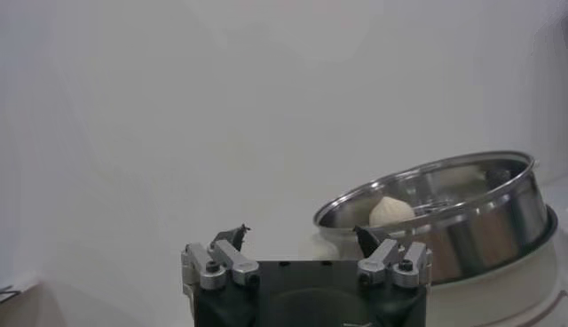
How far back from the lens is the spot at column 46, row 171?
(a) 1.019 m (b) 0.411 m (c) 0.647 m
(c)
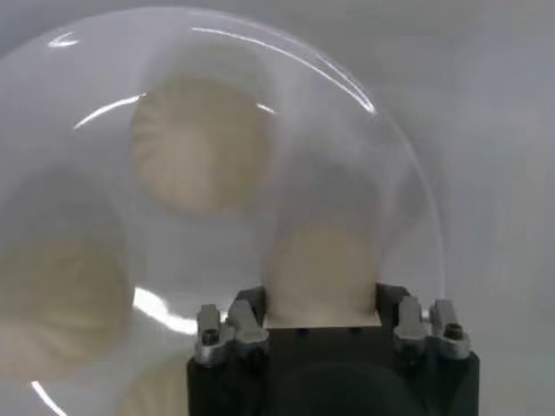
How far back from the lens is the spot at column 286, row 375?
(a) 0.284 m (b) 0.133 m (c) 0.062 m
(b)
